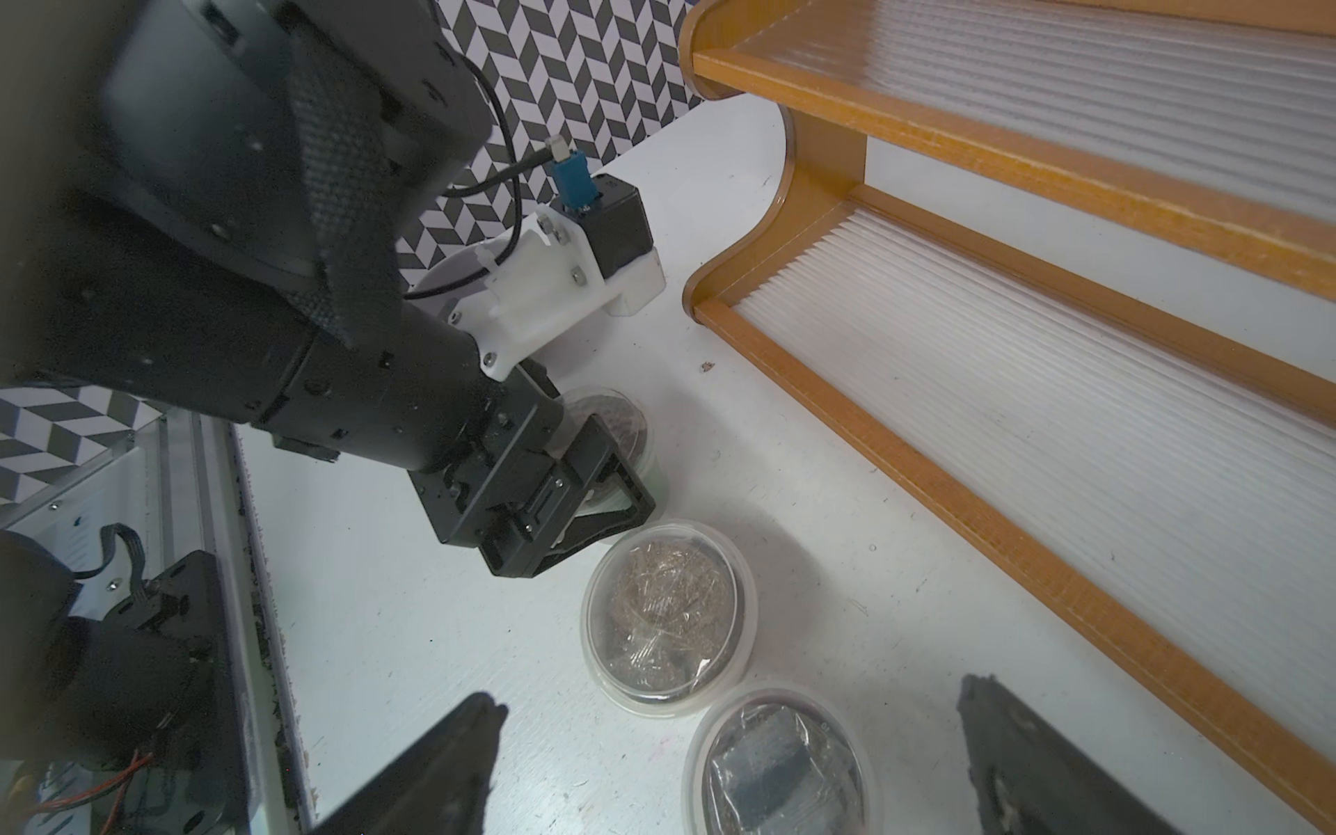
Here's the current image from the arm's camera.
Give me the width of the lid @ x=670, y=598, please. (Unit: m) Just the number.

0.077

